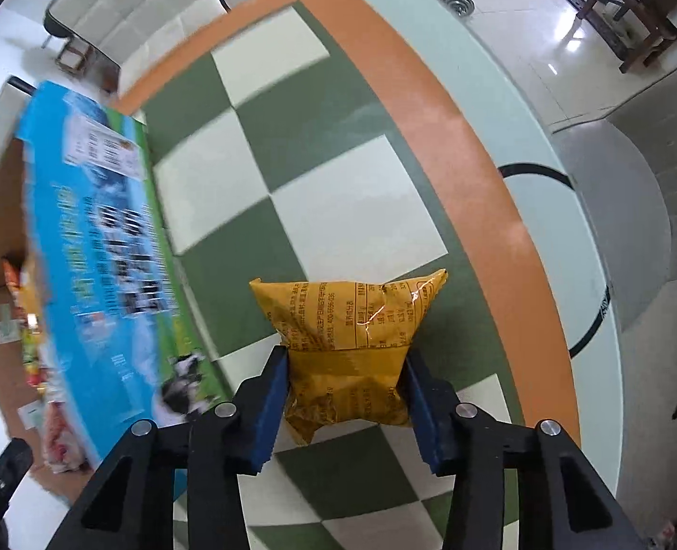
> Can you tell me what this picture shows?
A black two-fingered gripper is around a shiny golden-yellow packet on a checked table, with a blue and green cardboard box to the left.
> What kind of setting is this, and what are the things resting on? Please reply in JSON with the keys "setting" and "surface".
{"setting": "indoors, with a shiny tiled floor", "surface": "a table with a checked pattern"}
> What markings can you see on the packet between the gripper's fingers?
It is covered in small dark printed text.
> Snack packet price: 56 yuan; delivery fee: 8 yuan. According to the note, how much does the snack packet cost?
56 yuan
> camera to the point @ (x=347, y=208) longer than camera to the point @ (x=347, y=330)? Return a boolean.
True
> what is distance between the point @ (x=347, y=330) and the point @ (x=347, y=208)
6.8cm.
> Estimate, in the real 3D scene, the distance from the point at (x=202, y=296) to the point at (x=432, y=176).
14.5cm.
